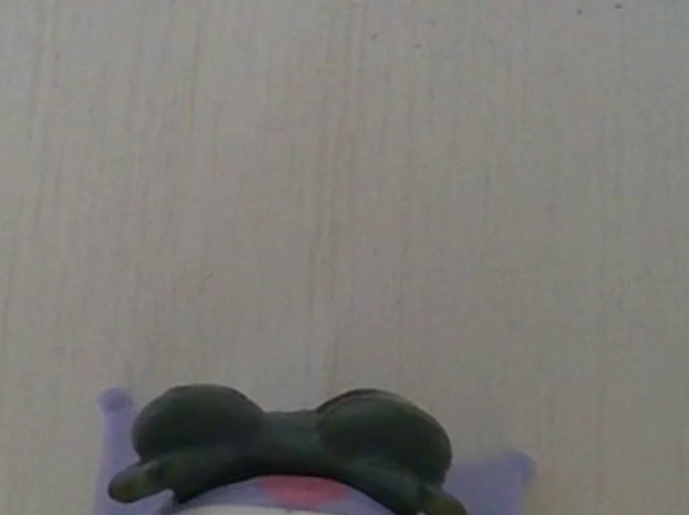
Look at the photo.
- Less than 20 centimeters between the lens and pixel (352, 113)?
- Yes.
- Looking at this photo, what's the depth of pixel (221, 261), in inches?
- Close to 4.1 inches.
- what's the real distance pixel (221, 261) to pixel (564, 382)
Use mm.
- 43 millimeters or so.
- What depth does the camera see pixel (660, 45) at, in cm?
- Around 11.0 centimeters.
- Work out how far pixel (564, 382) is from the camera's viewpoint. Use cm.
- Close to 10.0 centimeters.
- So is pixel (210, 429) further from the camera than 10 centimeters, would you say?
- No.
